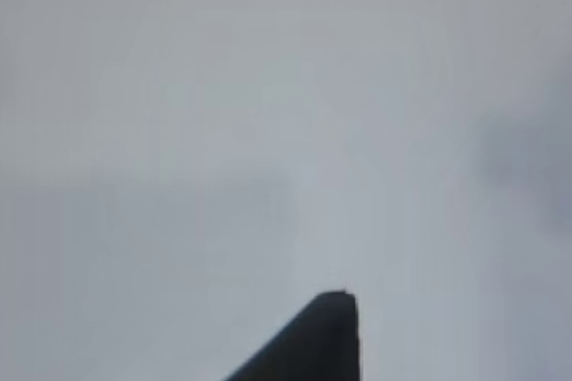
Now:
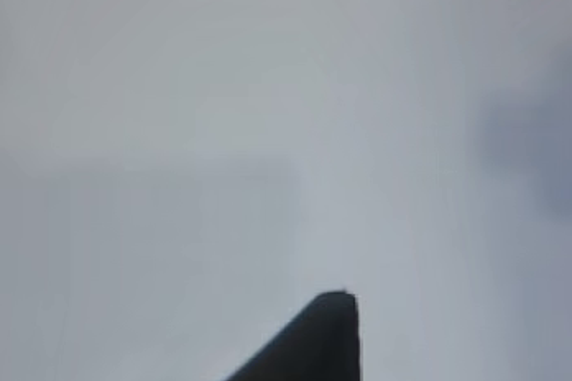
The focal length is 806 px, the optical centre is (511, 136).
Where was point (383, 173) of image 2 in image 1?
[388, 195]
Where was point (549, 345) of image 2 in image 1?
[547, 366]
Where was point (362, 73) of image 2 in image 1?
[369, 98]
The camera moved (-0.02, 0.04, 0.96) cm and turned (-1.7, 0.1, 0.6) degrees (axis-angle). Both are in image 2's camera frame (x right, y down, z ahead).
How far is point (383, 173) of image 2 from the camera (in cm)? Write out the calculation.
In image 1: (388, 195)
Lens distortion: small
Without the rotation = (388, 195) rotated by (1.7, -0.1, -0.6) degrees = (387, 172)
Shift in x = 387 - 383 = 4 px, too small to triangulate
Estimated depth: about 28.6 cm
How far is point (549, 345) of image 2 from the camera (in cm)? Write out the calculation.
In image 1: (547, 366)
Lens distortion: small
Without the rotation = (547, 366) rotated by (1.7, -0.1, -0.6) degrees = (548, 340)
Shift in y = 340 - 345 = -5 px, too small to triangulate
Estimated depth: about 28.0 cm
